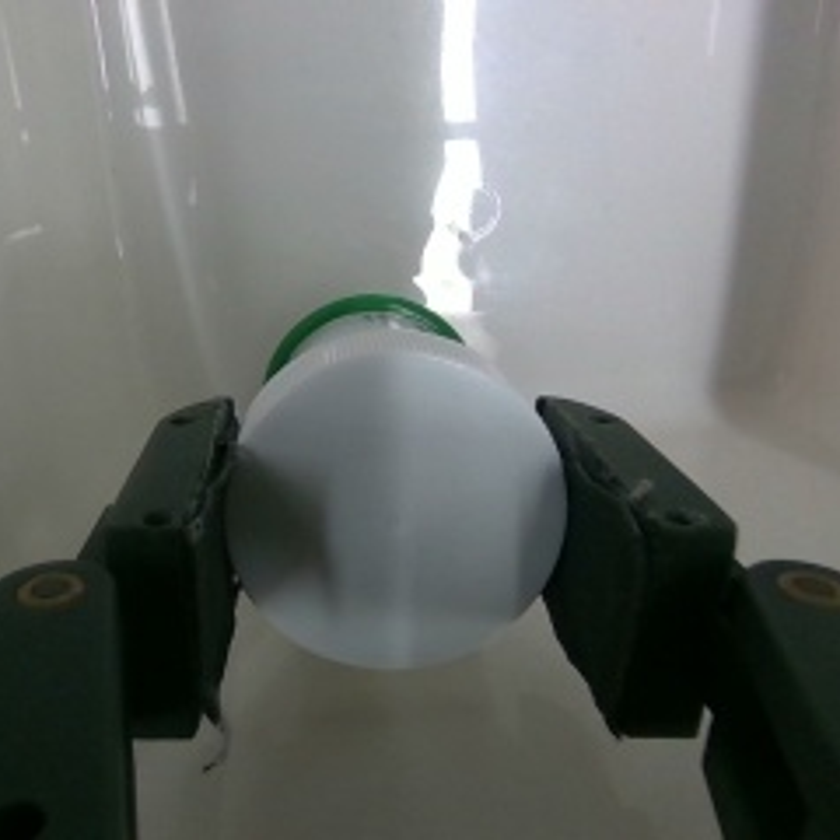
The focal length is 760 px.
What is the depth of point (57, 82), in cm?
15.0
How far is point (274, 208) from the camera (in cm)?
16.3
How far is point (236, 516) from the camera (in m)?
0.09
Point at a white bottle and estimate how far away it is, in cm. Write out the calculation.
Pixel: (390, 526)
Opposite edges: (271, 618), (495, 376)
Size in the image = sqrt((495 - 271)^2 + (618 - 376)^2) = 330 px
True size: about 3.9 cm
Depth = focal length * true size / size in the image = 760 * 3.9 / 330 = 9.0 cm
